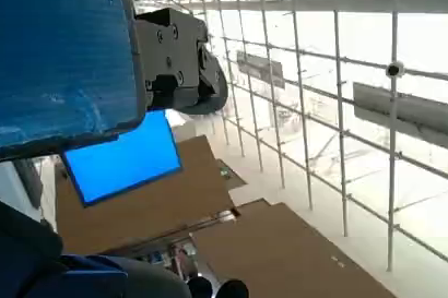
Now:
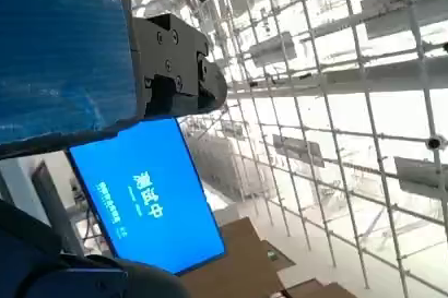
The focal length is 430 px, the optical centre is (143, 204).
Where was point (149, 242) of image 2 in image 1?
[103, 154]
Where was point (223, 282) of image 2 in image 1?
[176, 198]
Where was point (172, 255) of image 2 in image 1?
[126, 169]
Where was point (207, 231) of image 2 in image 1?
[164, 148]
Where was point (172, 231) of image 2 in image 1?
[127, 144]
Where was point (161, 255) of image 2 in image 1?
[115, 169]
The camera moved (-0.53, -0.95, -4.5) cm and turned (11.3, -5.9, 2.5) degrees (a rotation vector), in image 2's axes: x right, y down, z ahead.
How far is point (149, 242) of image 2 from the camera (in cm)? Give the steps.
Same point in image 1: (103, 154)
Lens distortion: small
Without the rotation = (103, 154) rotated by (-11.3, 5.9, -2.5) degrees = (147, 240)
Shift in x = 147 - 149 = -2 px, too small to triangulate
Depth by eye ≈ 134.2 cm
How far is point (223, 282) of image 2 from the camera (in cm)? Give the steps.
Same point in image 1: (176, 198)
Lens distortion: small
Without the rotation = (176, 198) rotated by (-11.3, 5.9, -2.5) degrees = (224, 282)
Shift in x = 224 - 223 = 1 px, too small to triangulate
Depth by eye ≈ 380.4 cm
